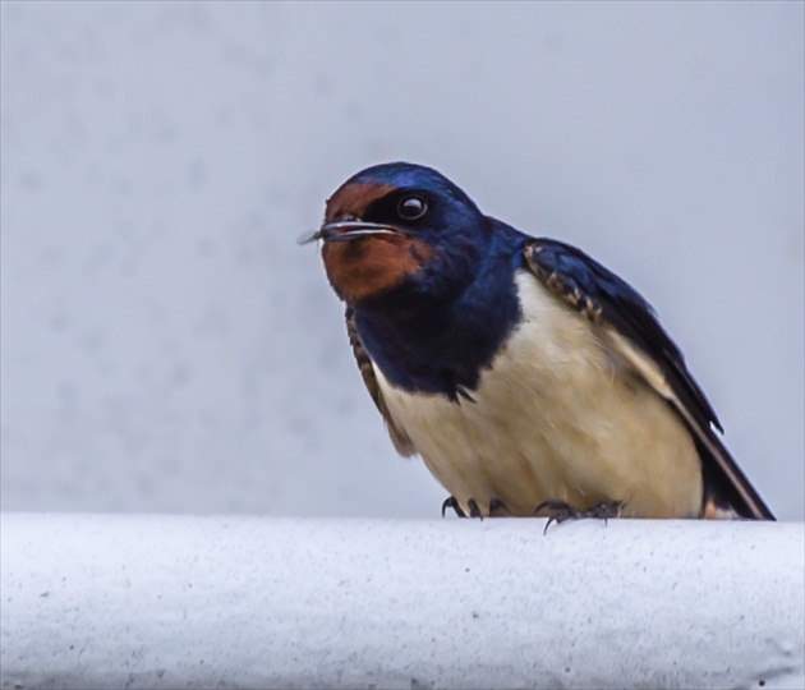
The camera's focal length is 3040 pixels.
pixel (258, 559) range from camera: 16.5 in.
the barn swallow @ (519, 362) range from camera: 19.2 in.
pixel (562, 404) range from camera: 19.3 in.
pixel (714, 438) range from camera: 20.3 in.
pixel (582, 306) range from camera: 19.5 in.
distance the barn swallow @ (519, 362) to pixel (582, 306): 0.6 in.
